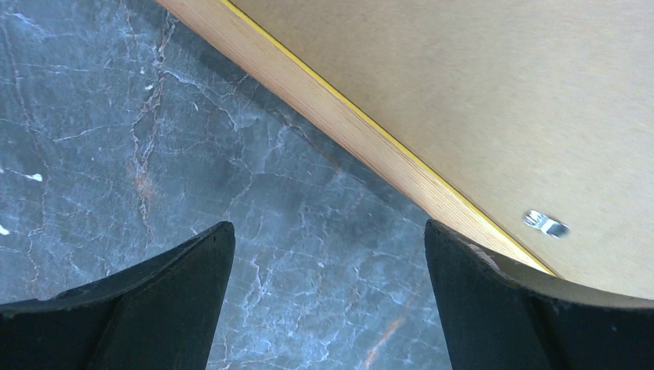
Prompt: How much distance separates the camera from the small metal clip at (552, 227), in mm? Roughly is fine. Tell me briefly.
Response: Roughly 161 millimeters from the viewpoint.

Prompt: Is the small metal clip at (552, 227) positioned to the left or right of the gripper in this frame? Tell me briefly.
Response: Right.

